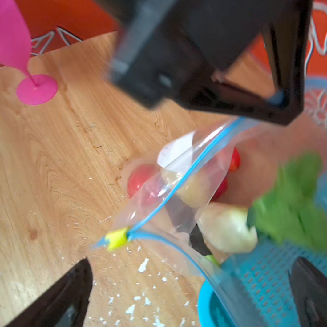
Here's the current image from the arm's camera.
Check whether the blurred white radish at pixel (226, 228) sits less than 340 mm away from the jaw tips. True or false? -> true
